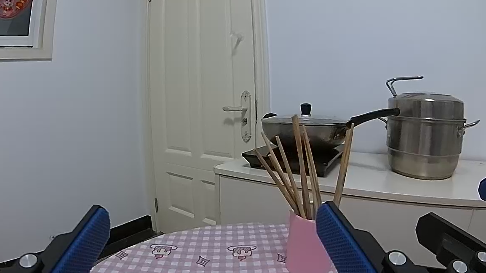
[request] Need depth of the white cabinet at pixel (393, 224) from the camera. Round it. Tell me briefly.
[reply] The white cabinet at pixel (393, 224) sits about 49 centimeters away.
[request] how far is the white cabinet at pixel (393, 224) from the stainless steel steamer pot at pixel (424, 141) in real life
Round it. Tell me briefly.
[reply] They're about 25 centimeters apart.
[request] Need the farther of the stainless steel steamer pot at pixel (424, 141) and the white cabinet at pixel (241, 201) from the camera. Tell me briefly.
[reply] I think the white cabinet.
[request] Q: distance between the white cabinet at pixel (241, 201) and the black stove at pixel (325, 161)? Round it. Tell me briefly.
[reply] Close to 27 centimeters.
